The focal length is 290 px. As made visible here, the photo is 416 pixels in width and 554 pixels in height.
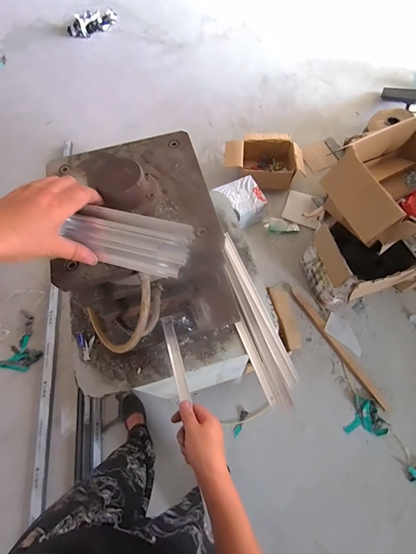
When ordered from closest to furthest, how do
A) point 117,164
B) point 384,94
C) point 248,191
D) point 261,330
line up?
point 117,164 < point 261,330 < point 248,191 < point 384,94

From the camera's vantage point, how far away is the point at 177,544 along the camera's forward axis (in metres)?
0.444

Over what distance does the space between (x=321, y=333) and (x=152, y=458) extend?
3.117 feet

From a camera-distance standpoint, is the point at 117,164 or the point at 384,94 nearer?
the point at 117,164

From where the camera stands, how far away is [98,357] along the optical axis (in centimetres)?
59.6

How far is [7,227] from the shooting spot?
11.40 inches

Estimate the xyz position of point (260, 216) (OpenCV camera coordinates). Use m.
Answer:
(0.305, -0.352, 1.715)

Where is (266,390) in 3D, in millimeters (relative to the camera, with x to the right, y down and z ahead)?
(111, 214, 555)

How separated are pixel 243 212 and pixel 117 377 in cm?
122.4

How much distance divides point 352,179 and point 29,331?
5.402 ft

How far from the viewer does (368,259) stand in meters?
1.460

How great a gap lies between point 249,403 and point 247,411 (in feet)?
0.110

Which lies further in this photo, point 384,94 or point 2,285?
point 384,94

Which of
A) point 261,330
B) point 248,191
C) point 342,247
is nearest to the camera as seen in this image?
point 261,330

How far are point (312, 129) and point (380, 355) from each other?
5.334ft

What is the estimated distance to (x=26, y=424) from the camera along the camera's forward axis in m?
1.345

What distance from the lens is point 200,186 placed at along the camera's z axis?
41.8cm

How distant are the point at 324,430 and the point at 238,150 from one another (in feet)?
5.077

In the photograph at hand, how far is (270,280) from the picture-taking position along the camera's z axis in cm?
158.9

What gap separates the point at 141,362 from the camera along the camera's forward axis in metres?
0.584

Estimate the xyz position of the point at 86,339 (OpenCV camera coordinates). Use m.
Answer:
(-0.250, 0.127, 0.605)

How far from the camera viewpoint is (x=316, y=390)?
1.386 meters

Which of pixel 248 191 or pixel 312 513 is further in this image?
pixel 248 191
